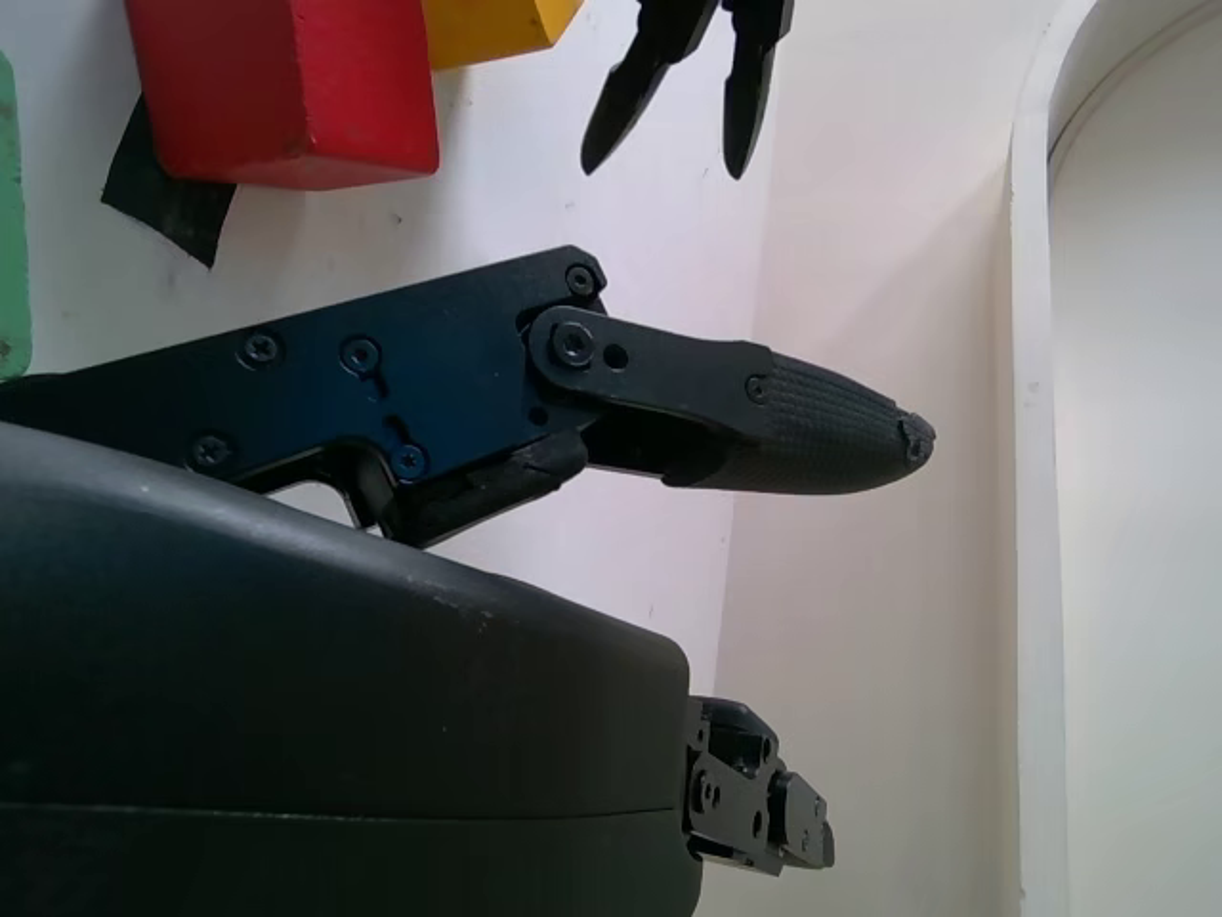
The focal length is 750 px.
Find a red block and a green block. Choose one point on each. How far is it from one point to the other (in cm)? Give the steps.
Red block: at (287, 86), depth ≈ 15.7 cm
Green block: at (10, 228), depth ≈ 10.8 cm
Offset in the image plane ≈ 4.8 cm
Depth offset = 15.7 - 10.8 = 4.9 cm
Distance = √(offset in the image plane² + depth offset²) = √(4.8² + 4.9²) = 6.9 cm
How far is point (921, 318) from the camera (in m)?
0.546
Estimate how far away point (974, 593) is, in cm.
46.4
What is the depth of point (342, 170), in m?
0.184
